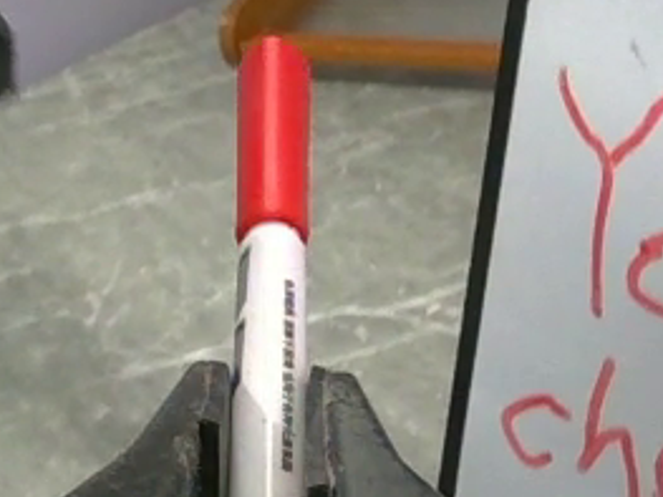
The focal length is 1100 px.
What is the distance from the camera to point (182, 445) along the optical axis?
0.376 ft

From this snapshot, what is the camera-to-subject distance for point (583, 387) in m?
0.294

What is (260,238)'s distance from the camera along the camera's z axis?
0.523 ft

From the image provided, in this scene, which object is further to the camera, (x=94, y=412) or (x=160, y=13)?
(x=160, y=13)

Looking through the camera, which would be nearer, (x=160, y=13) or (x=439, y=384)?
(x=439, y=384)

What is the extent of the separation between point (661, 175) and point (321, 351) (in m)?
0.224

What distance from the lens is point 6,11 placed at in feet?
2.351

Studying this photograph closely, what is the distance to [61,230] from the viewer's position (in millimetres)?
592

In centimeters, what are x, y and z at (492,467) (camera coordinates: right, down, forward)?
(4.6, 6.3, 31.4)

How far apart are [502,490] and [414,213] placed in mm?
231

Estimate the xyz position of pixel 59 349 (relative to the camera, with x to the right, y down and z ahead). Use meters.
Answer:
(-0.130, 0.048, 0.518)

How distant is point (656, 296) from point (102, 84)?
0.501 meters

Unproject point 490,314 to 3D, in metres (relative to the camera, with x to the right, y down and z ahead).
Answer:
(0.045, 0.019, 0.310)

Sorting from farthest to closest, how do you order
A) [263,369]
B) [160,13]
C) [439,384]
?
1. [160,13]
2. [439,384]
3. [263,369]

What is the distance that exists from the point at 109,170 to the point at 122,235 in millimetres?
68

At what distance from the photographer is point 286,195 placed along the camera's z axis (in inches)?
6.51

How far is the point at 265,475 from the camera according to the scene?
0.129 m

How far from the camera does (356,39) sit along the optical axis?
0.623 metres

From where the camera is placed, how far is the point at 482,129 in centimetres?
56.4

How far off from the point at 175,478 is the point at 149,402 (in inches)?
14.88

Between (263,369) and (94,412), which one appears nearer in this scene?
(263,369)

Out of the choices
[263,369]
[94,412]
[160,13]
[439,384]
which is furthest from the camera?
[160,13]

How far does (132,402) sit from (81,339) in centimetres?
5.6
